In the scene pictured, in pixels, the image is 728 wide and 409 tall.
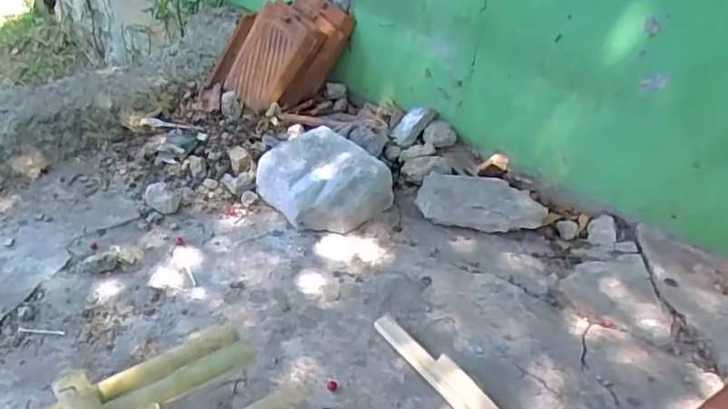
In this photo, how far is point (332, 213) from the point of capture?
3.637 ft

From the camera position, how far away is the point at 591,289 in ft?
3.407

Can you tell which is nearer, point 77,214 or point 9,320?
point 9,320

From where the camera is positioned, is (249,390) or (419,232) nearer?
(249,390)

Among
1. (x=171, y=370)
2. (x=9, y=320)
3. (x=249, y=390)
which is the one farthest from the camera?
(x=9, y=320)

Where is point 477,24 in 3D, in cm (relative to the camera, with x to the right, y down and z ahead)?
(23.0, -36.8, 119.7)

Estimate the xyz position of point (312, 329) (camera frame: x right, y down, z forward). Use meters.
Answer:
(-0.083, 0.201, 0.941)

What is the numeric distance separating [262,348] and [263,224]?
0.335 meters

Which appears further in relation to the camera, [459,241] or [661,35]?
[459,241]

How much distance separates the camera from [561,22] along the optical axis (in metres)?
1.067

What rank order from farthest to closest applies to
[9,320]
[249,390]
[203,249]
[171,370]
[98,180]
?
[98,180], [203,249], [9,320], [249,390], [171,370]

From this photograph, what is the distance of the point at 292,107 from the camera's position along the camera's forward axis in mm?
1510

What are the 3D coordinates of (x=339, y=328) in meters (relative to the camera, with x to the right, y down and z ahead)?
(-0.041, 0.198, 0.946)

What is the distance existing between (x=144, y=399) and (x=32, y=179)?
0.795m

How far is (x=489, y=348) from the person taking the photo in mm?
918

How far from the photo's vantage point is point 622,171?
112.7cm

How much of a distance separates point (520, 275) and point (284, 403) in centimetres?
54.3

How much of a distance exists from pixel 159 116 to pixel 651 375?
4.010 ft

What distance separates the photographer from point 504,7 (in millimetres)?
1128

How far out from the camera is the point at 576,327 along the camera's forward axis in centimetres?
96.2

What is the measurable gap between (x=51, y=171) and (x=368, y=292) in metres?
0.797

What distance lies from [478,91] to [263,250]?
1.879ft

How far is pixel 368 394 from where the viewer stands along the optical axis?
83.8cm
